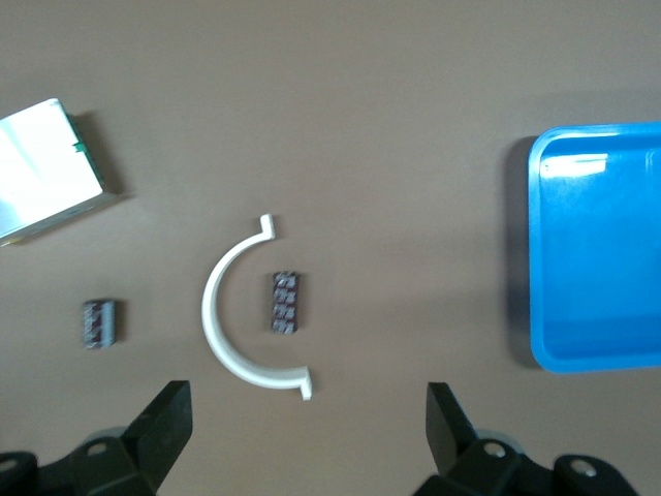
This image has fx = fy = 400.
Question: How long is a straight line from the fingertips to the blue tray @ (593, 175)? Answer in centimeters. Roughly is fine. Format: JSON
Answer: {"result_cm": 44}

